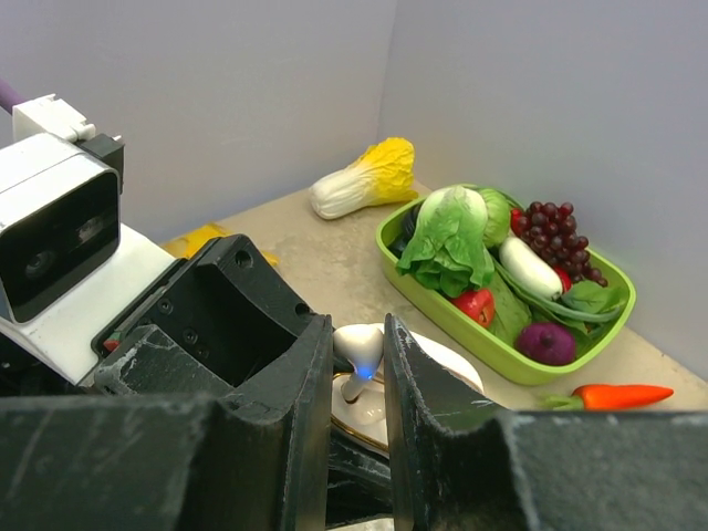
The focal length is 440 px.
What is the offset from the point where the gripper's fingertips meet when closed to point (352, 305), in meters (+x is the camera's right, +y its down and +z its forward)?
(-0.014, 0.033, 0.516)

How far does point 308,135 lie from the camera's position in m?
0.839

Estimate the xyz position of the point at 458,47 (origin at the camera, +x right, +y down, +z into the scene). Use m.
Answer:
(0.162, -0.380, 0.729)

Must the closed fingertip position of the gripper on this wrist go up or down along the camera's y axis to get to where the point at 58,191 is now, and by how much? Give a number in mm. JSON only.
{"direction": "up", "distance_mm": 40}

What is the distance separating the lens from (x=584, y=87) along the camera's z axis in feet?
1.980

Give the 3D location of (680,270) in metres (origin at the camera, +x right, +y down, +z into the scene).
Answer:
(0.446, -0.002, 0.603)

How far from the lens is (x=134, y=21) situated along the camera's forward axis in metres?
0.542

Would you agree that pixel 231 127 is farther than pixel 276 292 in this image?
Yes

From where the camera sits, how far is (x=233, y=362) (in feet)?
0.571

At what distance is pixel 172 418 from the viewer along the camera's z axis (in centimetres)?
3.3

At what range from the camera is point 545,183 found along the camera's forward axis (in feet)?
2.322

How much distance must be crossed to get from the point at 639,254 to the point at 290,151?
0.618m

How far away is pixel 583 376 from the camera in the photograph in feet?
2.014

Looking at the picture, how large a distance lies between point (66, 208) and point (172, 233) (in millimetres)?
692

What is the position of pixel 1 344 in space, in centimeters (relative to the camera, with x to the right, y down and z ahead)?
(-14.3, 2.9, 17.0)

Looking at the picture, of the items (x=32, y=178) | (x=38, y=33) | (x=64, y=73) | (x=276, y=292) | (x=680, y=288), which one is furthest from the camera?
(x=680, y=288)

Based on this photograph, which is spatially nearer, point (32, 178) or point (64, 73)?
point (32, 178)

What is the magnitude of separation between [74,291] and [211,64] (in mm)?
594

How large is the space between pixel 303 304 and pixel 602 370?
594 millimetres

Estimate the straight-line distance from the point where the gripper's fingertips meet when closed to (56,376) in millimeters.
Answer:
139

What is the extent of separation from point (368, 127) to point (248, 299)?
33.02 inches

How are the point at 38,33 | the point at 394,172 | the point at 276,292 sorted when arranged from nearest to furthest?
the point at 276,292
the point at 38,33
the point at 394,172

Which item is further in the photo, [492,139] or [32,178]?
[492,139]

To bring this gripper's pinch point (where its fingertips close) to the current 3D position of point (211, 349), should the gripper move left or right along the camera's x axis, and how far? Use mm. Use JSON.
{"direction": "left", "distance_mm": 56}

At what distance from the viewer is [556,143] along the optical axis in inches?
26.23

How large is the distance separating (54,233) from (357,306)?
1.807 ft

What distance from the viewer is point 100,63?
1.788 ft
